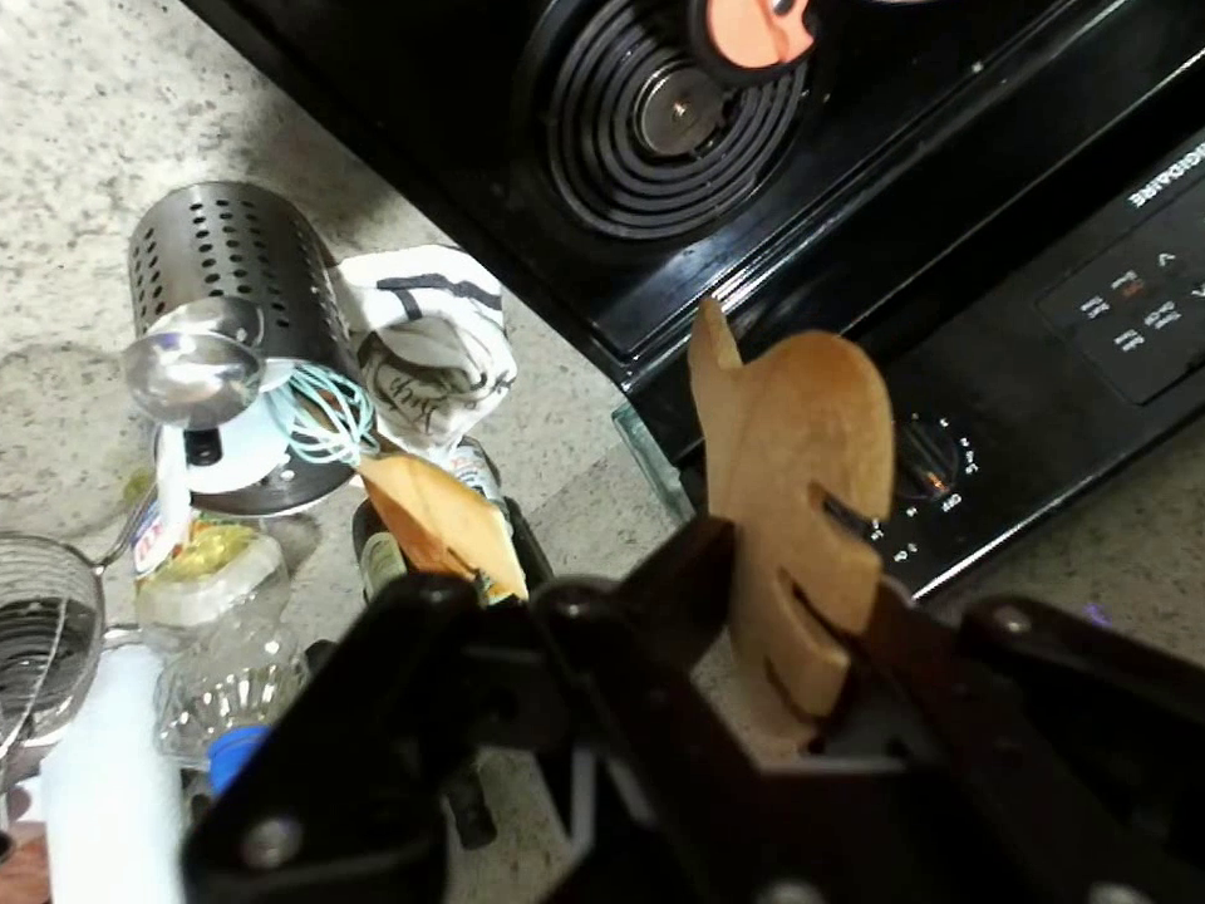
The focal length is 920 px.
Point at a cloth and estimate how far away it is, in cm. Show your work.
Position in the image: (432, 339)
Edges: (405, 248), (462, 436)
Apparent span = √((462 - 405)² + (436 - 248)²) = 196 px
True span ≈ 14.2 cm
Depth = focal length × true span / apparent span = 920 × 14.2 / 196 = 66.7 cm
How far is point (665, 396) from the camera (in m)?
0.748
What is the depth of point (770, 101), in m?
0.615
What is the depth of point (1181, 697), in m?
0.104
